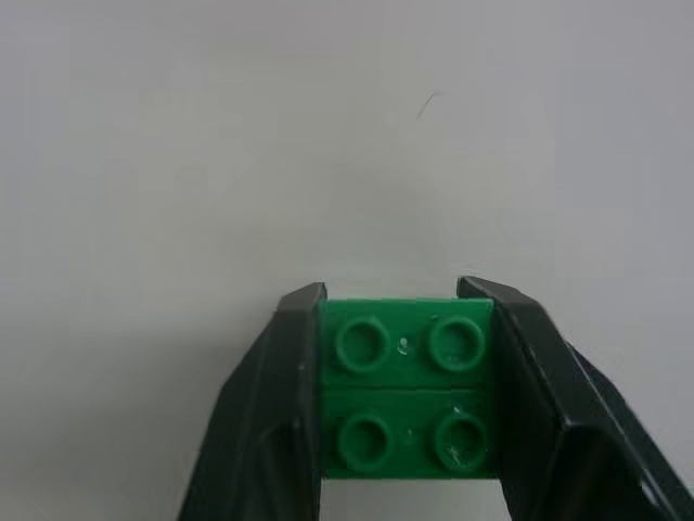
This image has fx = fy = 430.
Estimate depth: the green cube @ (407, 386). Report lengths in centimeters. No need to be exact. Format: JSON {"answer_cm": 7}
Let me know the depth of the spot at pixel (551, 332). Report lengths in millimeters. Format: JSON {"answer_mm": 68}
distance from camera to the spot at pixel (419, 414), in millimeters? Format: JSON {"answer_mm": 73}
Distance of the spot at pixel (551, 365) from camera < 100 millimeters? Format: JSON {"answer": true}
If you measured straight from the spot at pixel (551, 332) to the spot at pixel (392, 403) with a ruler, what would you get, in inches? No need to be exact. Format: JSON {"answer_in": 1}
